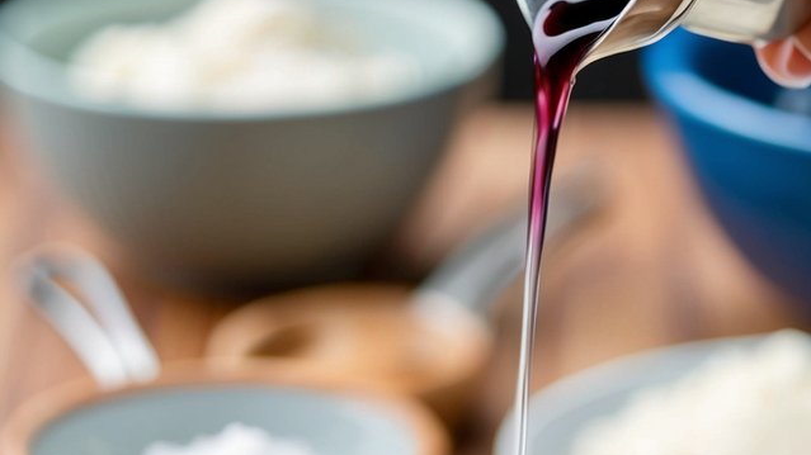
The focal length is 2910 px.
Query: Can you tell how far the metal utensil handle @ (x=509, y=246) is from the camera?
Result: From the look of it, the metal utensil handle @ (x=509, y=246) is 70.0 cm from the camera.
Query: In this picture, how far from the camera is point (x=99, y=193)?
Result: The distance from the camera to point (x=99, y=193) is 68.7 cm.
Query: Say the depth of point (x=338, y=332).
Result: From where the picture was taken, point (x=338, y=332) is about 66.3 cm away.
